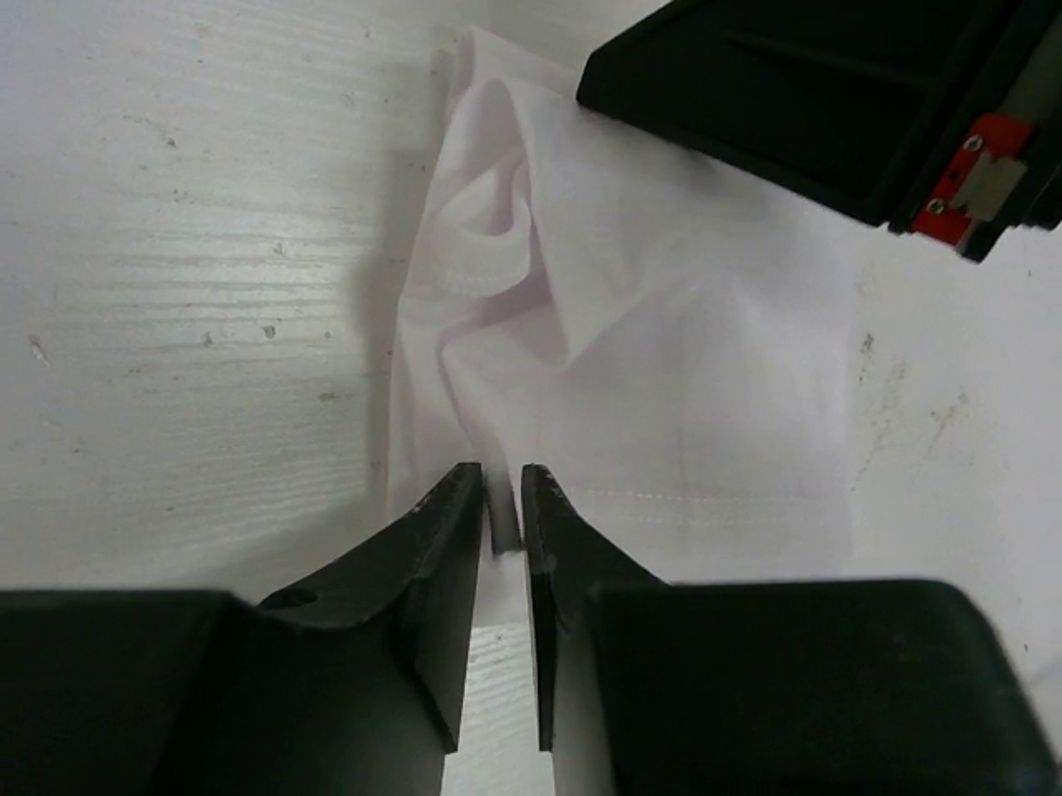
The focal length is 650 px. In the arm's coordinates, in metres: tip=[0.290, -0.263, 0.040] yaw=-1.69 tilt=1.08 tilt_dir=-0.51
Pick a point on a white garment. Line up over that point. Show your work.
White garment: pixel (624, 310)
Spot straight below the gripper: (442, 476)
Offset right in the image ≈ 0.054 m
Offset up in the image ≈ 0.048 m
Image right, in the arm's axes = (cos(yaw), sin(yaw)) = (cos(-1.69), sin(-1.69)) = (-0.119, -0.993)
Image up, in the arm's axes = (-sin(yaw), cos(yaw)) = (0.993, -0.119)
Move = offset right × image right + offset up × image up = 0.054 × (-0.119, -0.993) + 0.048 × (0.993, -0.119) = (0.041, -0.059) m
Goal = tip + move = (0.290, -0.263) + (0.041, -0.059) = (0.331, -0.322) m
Distance to move = √(0.041² + (-0.059)²) = 0.072 m
Lined up before the move (within 0.02 m)? 0.072 ≥ 0.02, so no
